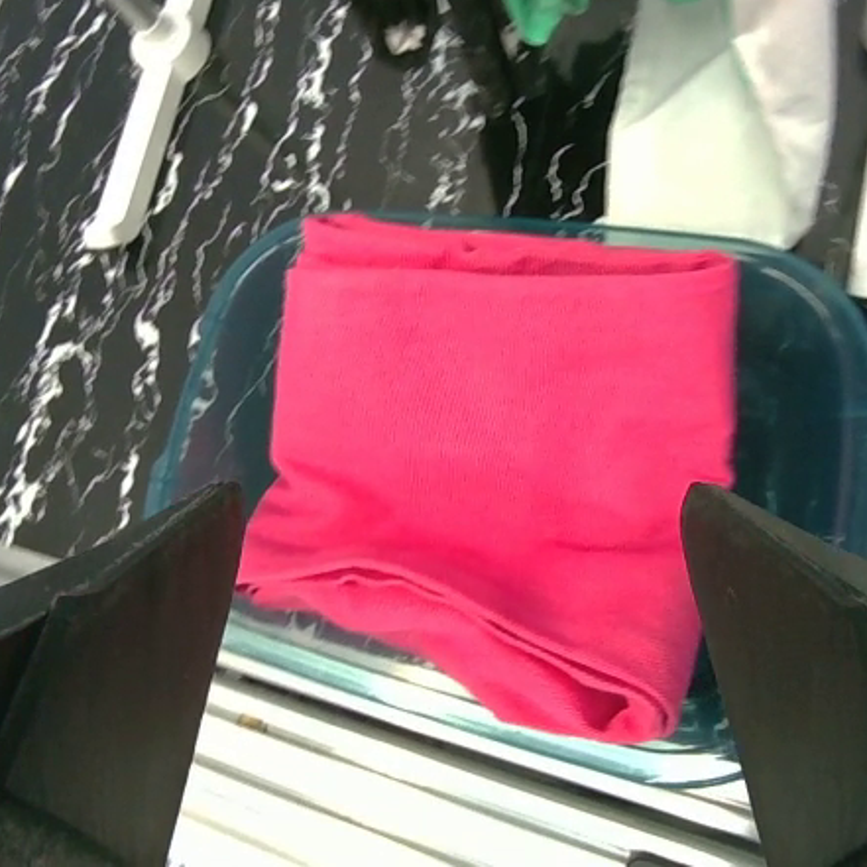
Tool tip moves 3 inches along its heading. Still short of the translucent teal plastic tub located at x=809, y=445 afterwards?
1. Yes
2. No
1. Yes
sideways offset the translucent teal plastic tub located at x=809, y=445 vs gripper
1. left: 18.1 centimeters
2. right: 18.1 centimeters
2. right: 18.1 centimeters
